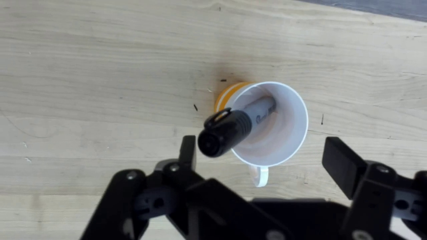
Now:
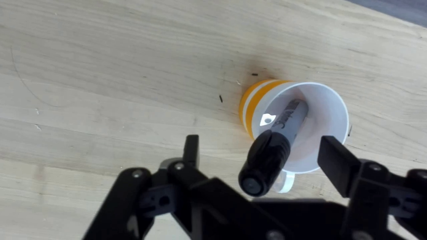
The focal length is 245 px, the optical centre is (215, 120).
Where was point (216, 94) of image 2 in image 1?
[191, 104]
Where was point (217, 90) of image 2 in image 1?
[191, 100]
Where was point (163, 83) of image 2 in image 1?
[139, 101]
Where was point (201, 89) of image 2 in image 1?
[176, 101]
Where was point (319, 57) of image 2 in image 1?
[281, 55]
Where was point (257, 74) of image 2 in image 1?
[226, 80]
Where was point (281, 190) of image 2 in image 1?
[259, 184]
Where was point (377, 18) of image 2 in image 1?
[329, 12]
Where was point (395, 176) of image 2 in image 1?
on the gripper
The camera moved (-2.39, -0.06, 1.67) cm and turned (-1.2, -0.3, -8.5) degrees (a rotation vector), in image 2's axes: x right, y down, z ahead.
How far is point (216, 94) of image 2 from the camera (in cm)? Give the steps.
Same point in image 1: (191, 104)
Lens distortion: small
Without the rotation = (191, 104) rotated by (1.2, 0.3, 8.5) degrees = (195, 96)
Disparity in x = 195 - 216 = -21 px
Pixels from centre = 195 - 215 = -20 px
Depth = (focal length · move right - pixels from centre · move ahead) / disparity = (245 · (-2.39) - (-20) · 1.67) / (-21) = (-585.55 - (-33.4)) / (-21) = -552.15 / (-21) = 26.3 cm
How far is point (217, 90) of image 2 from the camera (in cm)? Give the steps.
Same point in image 1: (191, 100)
Lens distortion: small
Without the rotation = (191, 100) rotated by (1.2, 0.3, 8.5) degrees = (196, 92)
Disparity in x = 196 - 217 = -21 px
Pixels from centre = 196 - 215 = -19 px
Depth = (focal length · move right - pixels from centre · move ahead) / disparity = (245 · (-2.39) - (-19) · 1.67) / (-21) = (-585.55 - (-31.73)) / (-21) = -553.82 / (-21) = 26.4 cm
